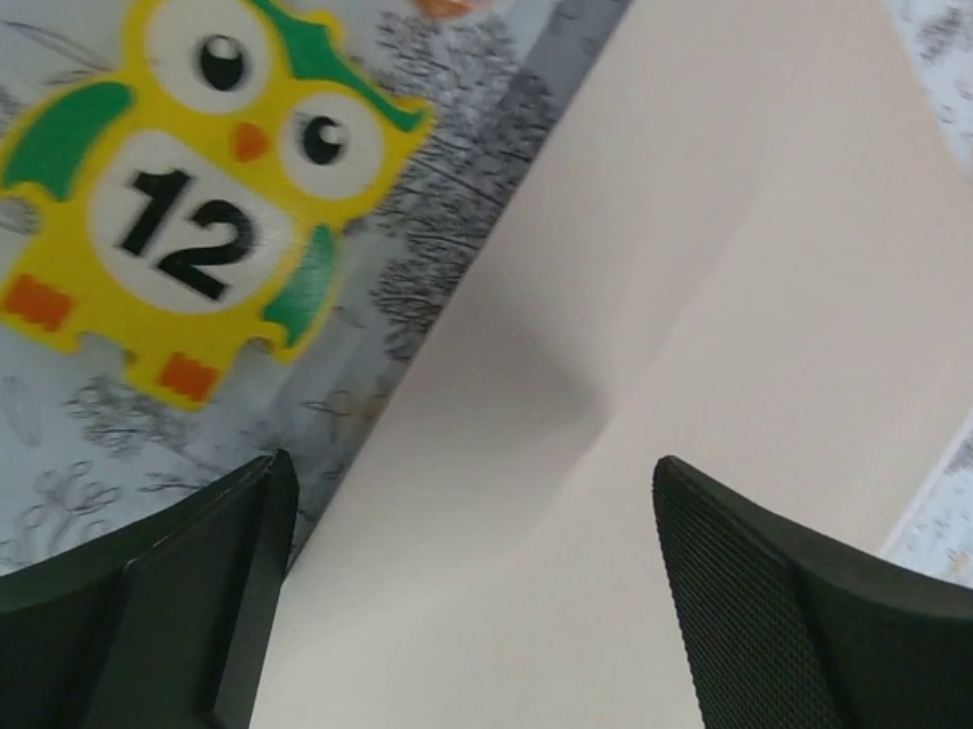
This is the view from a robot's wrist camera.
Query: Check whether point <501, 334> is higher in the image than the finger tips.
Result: yes
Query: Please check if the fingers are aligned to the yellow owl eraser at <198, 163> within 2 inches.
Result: no
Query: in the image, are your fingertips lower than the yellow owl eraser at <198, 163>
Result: yes
